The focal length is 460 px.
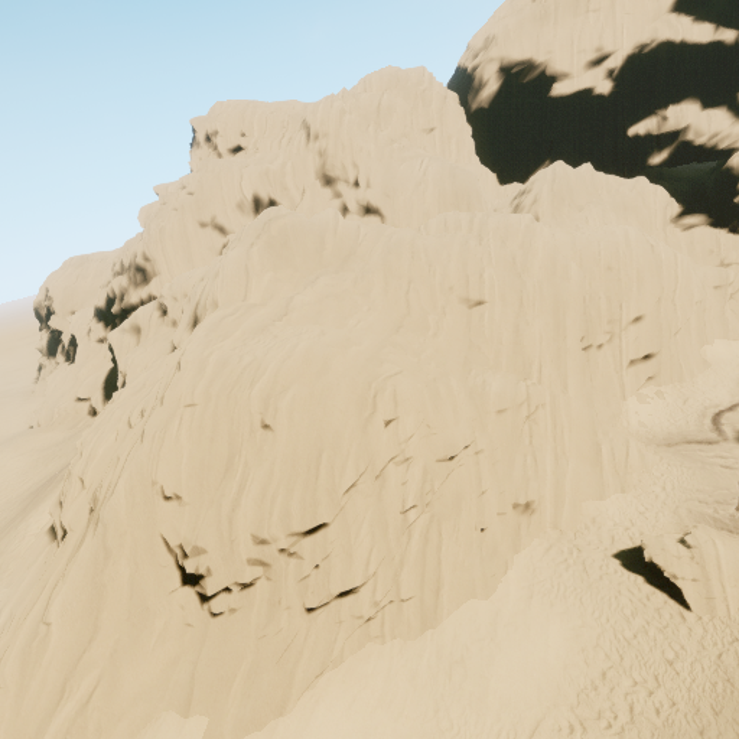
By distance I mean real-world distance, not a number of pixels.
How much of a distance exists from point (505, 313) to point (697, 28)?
3479 centimetres

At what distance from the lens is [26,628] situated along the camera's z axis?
13.6 metres

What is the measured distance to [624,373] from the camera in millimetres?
31203

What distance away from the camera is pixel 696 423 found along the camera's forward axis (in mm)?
27783

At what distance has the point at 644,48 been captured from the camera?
1733 inches

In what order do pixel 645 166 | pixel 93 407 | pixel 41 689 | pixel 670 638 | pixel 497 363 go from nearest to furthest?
pixel 41 689 < pixel 670 638 < pixel 497 363 < pixel 93 407 < pixel 645 166

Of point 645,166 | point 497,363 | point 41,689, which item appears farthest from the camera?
point 645,166

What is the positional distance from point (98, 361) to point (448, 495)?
132ft

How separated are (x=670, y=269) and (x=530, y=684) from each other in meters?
28.5

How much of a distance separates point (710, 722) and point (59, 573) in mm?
20918

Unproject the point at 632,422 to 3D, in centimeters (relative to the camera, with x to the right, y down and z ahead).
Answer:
(1557, 322, 2836)

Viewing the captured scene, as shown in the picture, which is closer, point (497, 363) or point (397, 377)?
point (397, 377)

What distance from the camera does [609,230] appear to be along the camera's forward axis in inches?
1324

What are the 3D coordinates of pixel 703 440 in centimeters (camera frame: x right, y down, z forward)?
(1804, 396, 2605)

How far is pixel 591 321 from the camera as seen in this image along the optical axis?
30691 millimetres

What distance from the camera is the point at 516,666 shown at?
50.3 feet

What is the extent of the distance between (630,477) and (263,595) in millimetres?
18964

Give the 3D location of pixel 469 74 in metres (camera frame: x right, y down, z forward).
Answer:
(10.58, -31.48, 52.63)

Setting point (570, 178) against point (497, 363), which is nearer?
point (497, 363)

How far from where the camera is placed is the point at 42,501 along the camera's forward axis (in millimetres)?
24347

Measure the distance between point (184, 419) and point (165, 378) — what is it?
269 centimetres

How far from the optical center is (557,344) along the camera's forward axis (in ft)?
84.7
